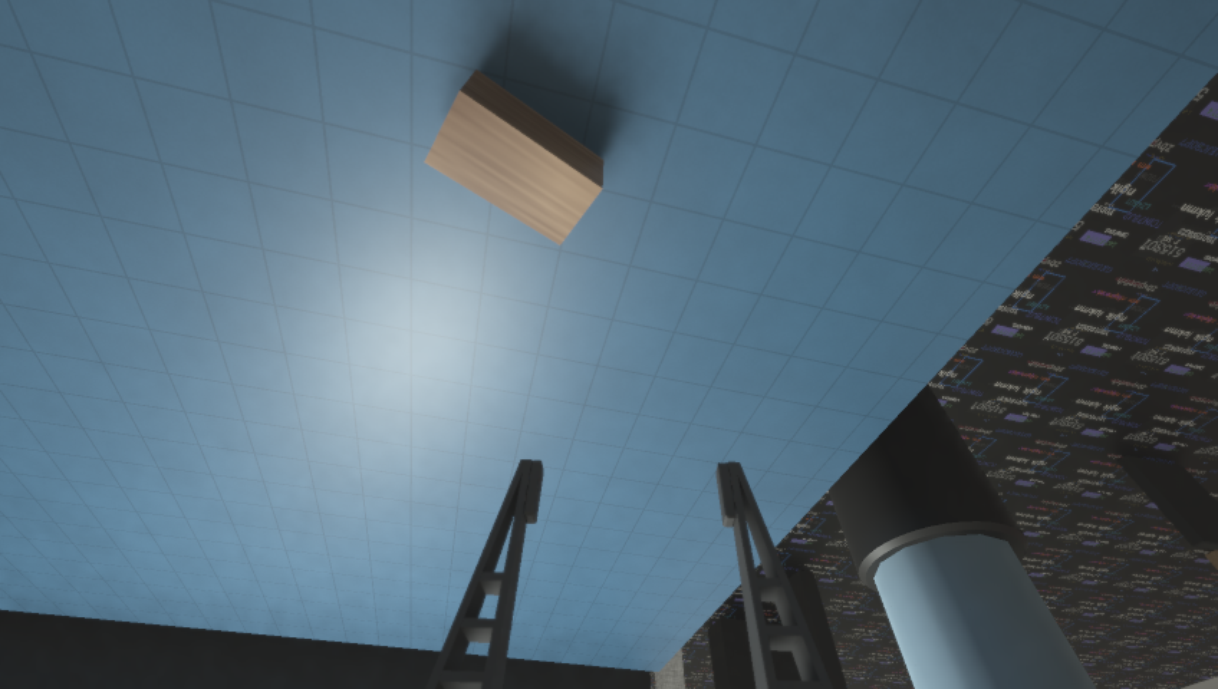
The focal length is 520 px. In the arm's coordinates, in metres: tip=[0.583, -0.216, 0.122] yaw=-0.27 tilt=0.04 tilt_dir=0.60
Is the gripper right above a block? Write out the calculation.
Block: at (516, 158)
Spot straight below the gripper: (624, 272)
Error right in the picture ≈ -0.030 m
Error up in the picture ≈ 0.052 m
Picture right, in the arm's axes = (cos(yaw), sin(yaw)) = (cos(-0.27), sin(-0.27)) = (0.964, -0.267)
Picture up, in the arm's axes = (-sin(yaw), cos(yaw)) = (0.267, 0.964)
Move = error right · picture right + error up · picture up = -0.030 · (0.964, -0.267) + 0.052 · (0.267, 0.964) = (-0.015, 0.058) m
Target = tip + move = (0.583, -0.216) + (-0.015, 0.058) = (0.568, -0.158) m
Distance to move = √((-0.015)² + 0.058²) = 0.060 m
Lined up (within 0.02 m)? 0.060 ≥ 0.02, so no
